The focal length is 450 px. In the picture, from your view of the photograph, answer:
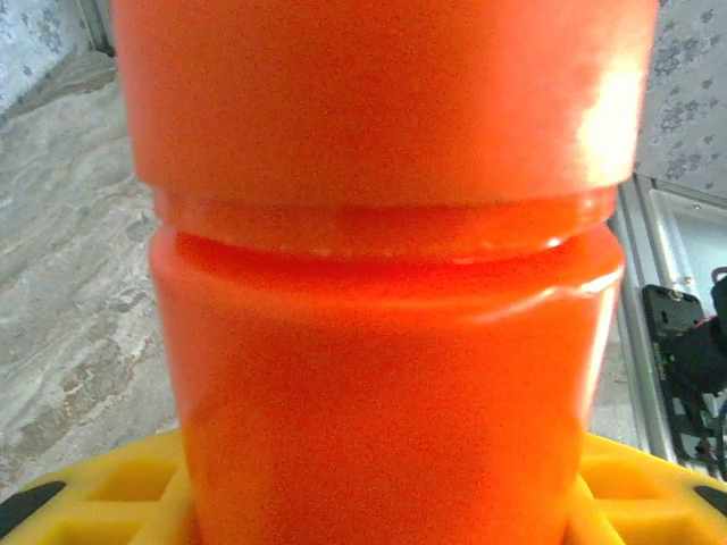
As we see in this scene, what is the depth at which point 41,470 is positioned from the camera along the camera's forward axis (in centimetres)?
31.2

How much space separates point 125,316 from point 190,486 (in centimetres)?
37.2

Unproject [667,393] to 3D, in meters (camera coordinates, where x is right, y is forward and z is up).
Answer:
(0.303, 0.447, -0.122)

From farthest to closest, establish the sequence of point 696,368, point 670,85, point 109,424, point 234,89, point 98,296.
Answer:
point 670,85
point 696,368
point 98,296
point 109,424
point 234,89

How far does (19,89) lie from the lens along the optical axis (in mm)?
503

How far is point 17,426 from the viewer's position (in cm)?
32.4

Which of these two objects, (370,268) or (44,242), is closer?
(370,268)

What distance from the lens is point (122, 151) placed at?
48.8 centimetres

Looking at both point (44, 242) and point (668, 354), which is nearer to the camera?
point (44, 242)

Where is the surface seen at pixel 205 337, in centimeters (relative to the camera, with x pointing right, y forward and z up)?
(-1.9, 5.0, -0.7)

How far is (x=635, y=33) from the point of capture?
0.047 m

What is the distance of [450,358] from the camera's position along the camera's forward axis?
0.153ft

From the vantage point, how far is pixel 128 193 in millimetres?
458

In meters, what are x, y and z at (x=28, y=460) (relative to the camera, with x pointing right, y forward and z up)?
(-0.242, 0.313, -0.133)

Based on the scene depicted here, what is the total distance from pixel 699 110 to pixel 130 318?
706mm

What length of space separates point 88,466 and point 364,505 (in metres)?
0.044

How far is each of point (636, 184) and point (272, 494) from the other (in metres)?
0.733

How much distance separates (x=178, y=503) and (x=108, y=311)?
0.381 metres

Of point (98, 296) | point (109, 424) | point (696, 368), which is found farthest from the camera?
point (696, 368)

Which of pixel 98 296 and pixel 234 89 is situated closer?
pixel 234 89

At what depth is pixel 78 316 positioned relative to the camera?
1.238ft

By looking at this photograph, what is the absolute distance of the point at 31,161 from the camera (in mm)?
456

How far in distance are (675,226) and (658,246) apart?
0.061m
